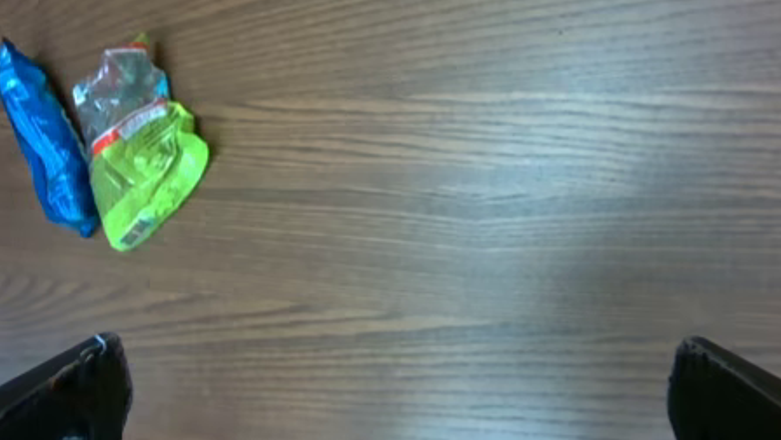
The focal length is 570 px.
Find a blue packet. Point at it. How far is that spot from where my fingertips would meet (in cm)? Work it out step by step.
Where the fingertips would meet: at (394, 365), depth: about 9.5 cm
Blue packet: at (49, 145), depth: about 49.3 cm
Ahead = object depth - fingertip depth = 49.3 - 9.5 = 39.8 cm
Right of the fingertips: about -30.4 cm
Down from the fingertips: about -4.5 cm
Total distance = sqrt(ahead^2 + right^2 + down^2) = sqrt(39.8^2 + (-30.4)^2 + (-4.5)^2) = 50.3 cm
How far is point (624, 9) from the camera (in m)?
0.387
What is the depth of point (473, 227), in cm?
41.3
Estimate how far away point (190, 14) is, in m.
0.498
